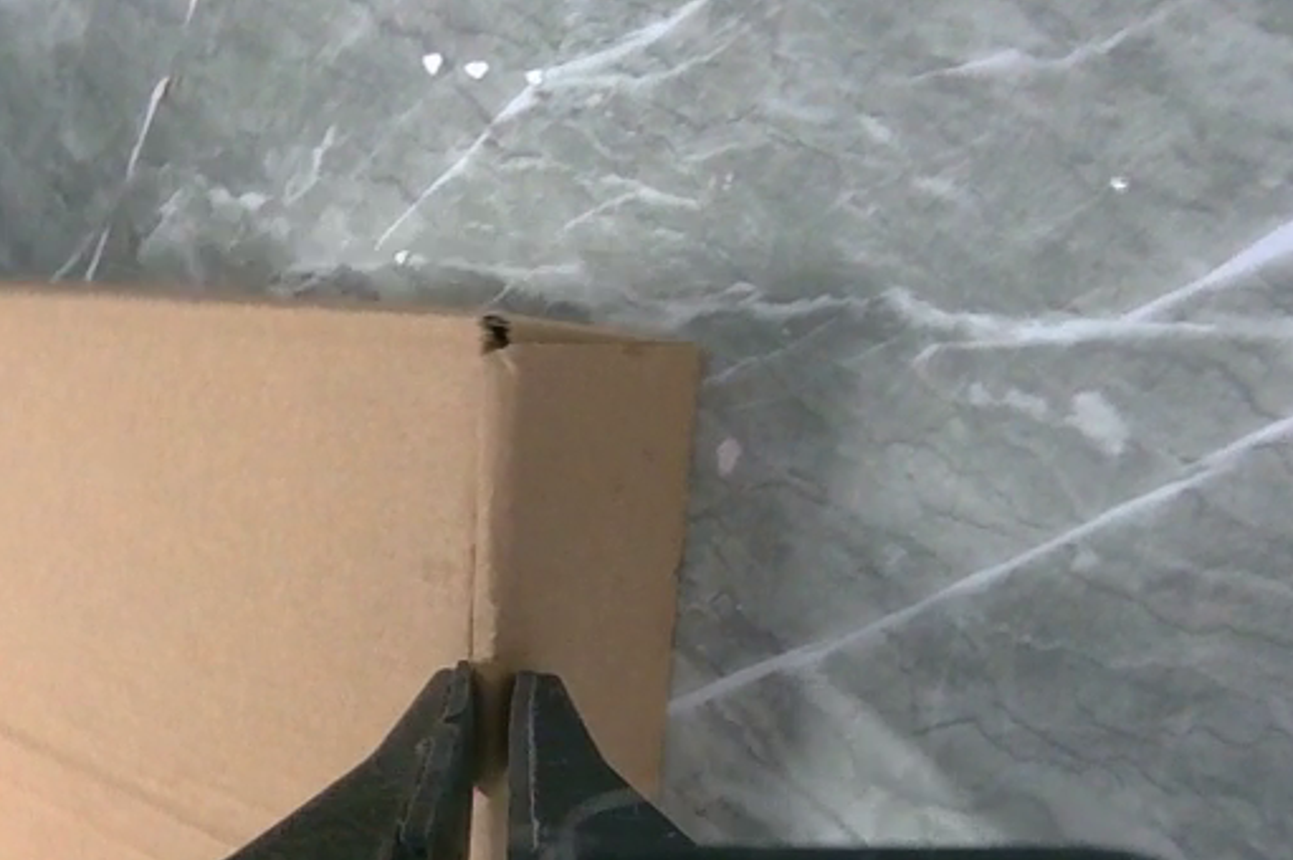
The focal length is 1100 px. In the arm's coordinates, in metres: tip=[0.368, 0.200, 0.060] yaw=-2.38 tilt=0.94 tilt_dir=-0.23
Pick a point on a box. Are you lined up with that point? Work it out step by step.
Box: at (236, 512)
Spot straight below the gripper: (632, 654)
Error right in the picture: about -0.051 m
Error up in the picture: about 0.022 m
Picture right, in the arm's axes = (cos(yaw), sin(yaw)) = (cos(-2.38), sin(-2.38)) = (-0.724, -0.690)
Picture up, in the arm's axes = (-sin(yaw), cos(yaw)) = (0.690, -0.724)
Move = error right * picture right + error up * picture up = -0.051 * (-0.724, -0.690) + 0.022 * (0.690, -0.724) = (0.052, 0.019) m
Target = tip + move = (0.368, 0.200) + (0.052, 0.019) = (0.420, 0.219) m
Length of the move = sqrt(0.052^2 + 0.019^2) = 0.055 m
Lined up (within 0.02 m)? 0.055 >= 0.02, so no
